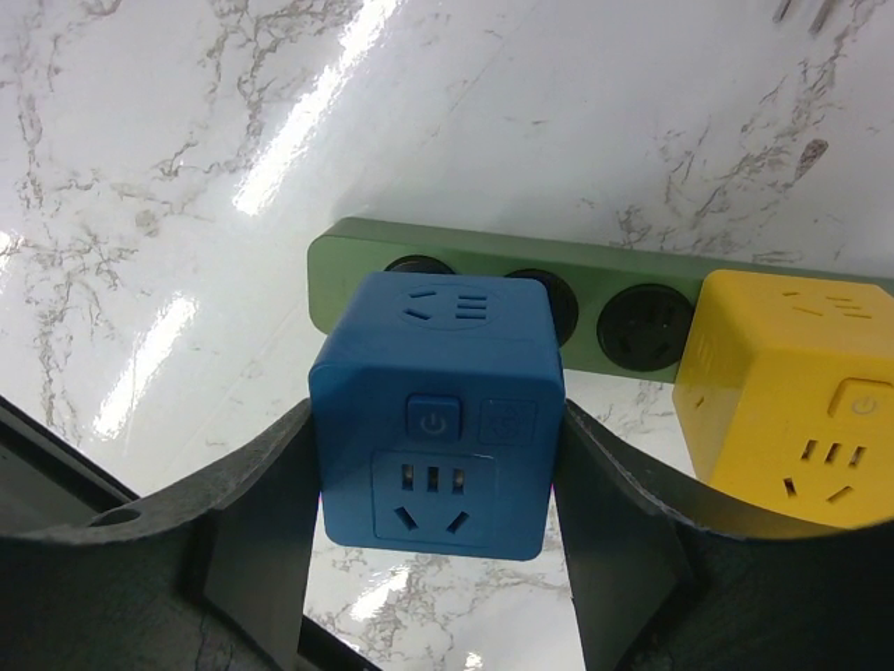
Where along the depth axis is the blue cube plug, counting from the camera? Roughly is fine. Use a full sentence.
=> The blue cube plug has a depth from the camera of 13 cm.
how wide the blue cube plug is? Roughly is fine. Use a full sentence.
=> The width of the blue cube plug is 6 cm.
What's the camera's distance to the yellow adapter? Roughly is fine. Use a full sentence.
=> Seen from the camera, the yellow adapter lies at a depth of 15 cm.
